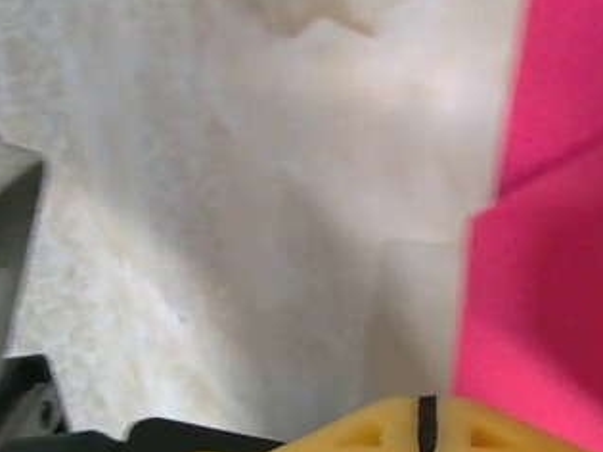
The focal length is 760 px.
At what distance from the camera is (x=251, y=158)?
17.6cm

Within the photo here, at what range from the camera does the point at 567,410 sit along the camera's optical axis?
0.337 ft

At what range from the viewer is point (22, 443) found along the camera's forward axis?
147 mm

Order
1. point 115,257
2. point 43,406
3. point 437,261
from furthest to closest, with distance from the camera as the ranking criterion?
point 115,257 → point 43,406 → point 437,261

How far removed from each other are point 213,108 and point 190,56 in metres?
0.016

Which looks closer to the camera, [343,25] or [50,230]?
[343,25]

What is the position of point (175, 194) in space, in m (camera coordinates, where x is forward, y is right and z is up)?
(0.221, -0.035, 0.009)

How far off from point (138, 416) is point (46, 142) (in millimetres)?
118

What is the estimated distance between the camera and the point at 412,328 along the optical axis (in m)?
0.137

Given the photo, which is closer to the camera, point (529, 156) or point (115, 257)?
point (529, 156)

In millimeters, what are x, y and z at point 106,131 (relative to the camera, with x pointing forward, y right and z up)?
(260, -63, 32)

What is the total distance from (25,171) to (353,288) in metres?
0.067

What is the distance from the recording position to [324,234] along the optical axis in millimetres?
156

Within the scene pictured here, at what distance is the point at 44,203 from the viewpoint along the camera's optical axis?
0.352 m

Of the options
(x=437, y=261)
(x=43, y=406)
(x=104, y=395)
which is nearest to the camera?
(x=437, y=261)

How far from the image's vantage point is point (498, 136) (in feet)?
0.351

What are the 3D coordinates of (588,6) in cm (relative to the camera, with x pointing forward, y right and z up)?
(8.5, 3.5, 2.6)

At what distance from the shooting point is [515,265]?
10.5 cm

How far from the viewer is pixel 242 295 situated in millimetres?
197

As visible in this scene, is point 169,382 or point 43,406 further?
point 169,382

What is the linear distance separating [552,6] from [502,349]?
5.1 centimetres
